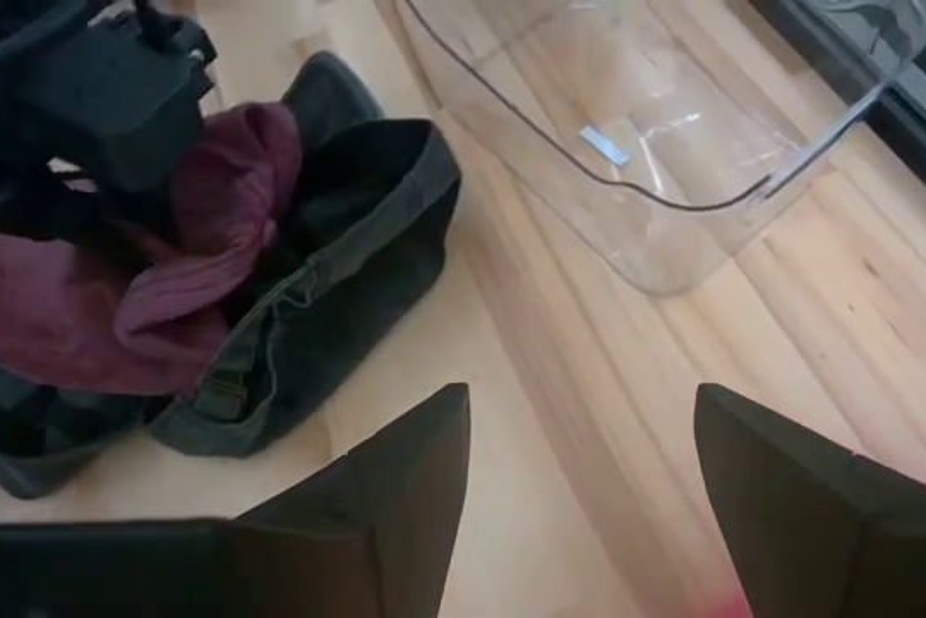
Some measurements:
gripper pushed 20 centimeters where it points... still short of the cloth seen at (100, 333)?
no
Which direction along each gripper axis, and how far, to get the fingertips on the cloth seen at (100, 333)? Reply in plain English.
Move 21.1 centimeters to the left, 4.3 centimeters down and 13.7 centimeters forward.
